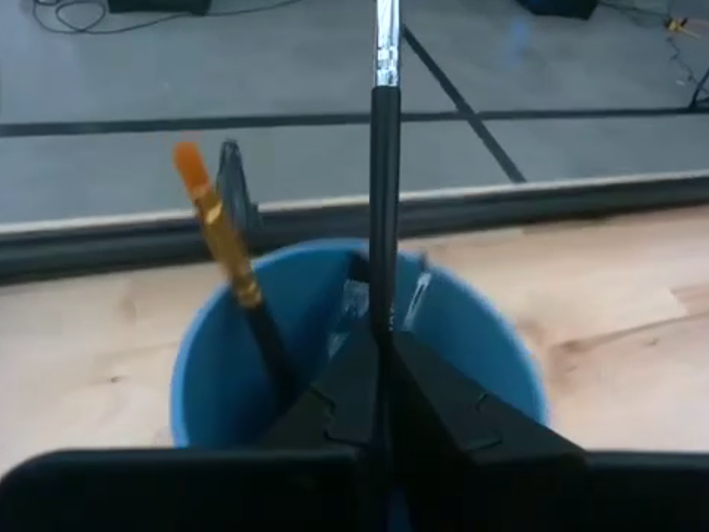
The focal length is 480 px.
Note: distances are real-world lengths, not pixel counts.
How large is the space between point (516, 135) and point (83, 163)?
1.713m

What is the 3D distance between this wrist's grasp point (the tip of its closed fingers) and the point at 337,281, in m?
0.033

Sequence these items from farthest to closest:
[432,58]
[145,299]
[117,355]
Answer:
[432,58] > [145,299] > [117,355]

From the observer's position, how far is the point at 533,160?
2000mm

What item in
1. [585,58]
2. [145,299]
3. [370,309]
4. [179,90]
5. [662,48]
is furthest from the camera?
[662,48]

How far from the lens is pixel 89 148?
1618mm

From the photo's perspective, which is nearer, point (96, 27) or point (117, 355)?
point (117, 355)

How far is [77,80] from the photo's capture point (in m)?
1.841

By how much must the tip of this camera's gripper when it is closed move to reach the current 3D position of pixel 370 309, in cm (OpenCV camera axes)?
(-0.5, -1.0, 0.2)

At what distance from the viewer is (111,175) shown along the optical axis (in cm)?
155.6

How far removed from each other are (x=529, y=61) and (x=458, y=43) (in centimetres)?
40.3

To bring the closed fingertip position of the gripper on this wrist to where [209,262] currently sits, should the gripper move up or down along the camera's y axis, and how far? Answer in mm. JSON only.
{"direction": "up", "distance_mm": 22}

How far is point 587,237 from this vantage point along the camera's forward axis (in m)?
0.357

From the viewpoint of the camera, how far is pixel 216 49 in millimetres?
2166

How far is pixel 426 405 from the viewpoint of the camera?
7.3 cm

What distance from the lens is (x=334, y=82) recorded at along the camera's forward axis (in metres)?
2.150

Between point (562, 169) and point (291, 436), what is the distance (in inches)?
85.02

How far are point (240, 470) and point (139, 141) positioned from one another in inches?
73.72

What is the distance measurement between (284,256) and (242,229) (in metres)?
0.147

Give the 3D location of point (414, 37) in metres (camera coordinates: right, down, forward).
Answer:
(0.322, -1.232, 2.590)

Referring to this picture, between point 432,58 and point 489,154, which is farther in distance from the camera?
point 432,58

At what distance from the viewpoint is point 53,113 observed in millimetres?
1693

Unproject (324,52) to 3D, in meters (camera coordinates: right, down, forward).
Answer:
(-0.147, -1.029, 2.310)

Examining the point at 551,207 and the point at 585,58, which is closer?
the point at 551,207

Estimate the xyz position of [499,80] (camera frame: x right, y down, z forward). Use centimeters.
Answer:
(73.6, -93.8, 243.0)

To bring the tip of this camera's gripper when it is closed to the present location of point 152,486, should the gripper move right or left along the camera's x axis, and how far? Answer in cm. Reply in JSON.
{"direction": "left", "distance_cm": 2.3}

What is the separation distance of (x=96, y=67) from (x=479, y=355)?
225.5 centimetres
